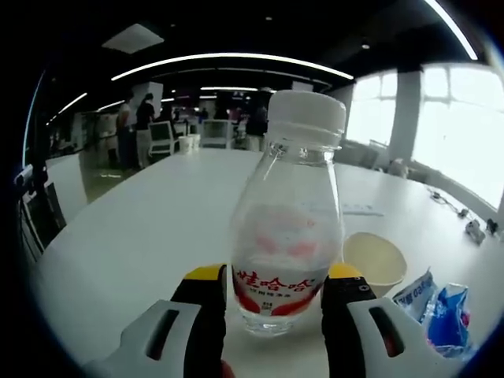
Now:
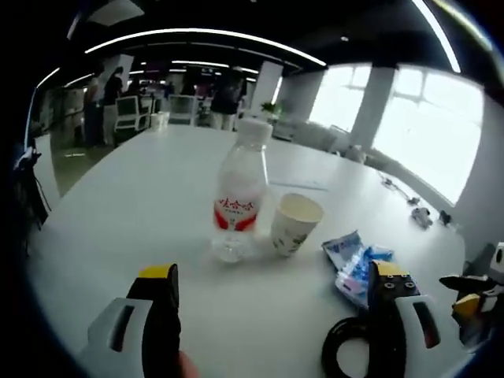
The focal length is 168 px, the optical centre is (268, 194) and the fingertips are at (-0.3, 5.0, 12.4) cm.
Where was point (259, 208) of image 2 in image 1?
[322, 279]
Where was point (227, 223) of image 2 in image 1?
[259, 306]
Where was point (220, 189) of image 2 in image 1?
[238, 248]
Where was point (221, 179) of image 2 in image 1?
[241, 225]
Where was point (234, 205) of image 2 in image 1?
[270, 285]
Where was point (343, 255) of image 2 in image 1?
[416, 306]
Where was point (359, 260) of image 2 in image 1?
[434, 308]
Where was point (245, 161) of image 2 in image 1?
[290, 185]
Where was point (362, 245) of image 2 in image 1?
[435, 286]
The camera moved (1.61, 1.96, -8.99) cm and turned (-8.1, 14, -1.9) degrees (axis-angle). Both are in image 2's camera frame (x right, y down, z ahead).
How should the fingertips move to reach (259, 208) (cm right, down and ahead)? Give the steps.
Same point in image 1: (322, 279)
Lens distortion: too large to triangulate
Depth by eye ≈ 17.7 cm
Right of the camera = (x - centre x) × depth / focal length = (259 - 268) × 17.7 / 168 = -0.9 cm
Down from the camera = (y - centre y) × depth / focal length = (208 - 194) × 17.7 / 168 = 1.5 cm
From the fingertips = (right, down, depth) - fingertips = (-0.9, 1.5, 17.7) - (-0.3, 5.0, 12.4) = (-0.6, -3.5, 5.3) cm
If I closed now, would that point be between the fingertips? no
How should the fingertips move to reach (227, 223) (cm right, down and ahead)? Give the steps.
Same point in image 1: (259, 306)
Lens distortion: too large to triangulate
Depth by eye ≈ 17.0 cm
Right of the camera = (x - centre x) × depth / focal length = (227 - 268) × 17.0 / 168 = -4.1 cm
Down from the camera = (y - centre y) × depth / focal length = (223 - 194) × 17.0 / 168 = 2.9 cm
From the fingertips = (right, down, depth) - fingertips = (-4.1, 2.9, 17.0) - (-0.3, 5.0, 12.4) = (-3.8, -2.1, 4.6) cm
If I closed now, would that point be between the fingertips? no
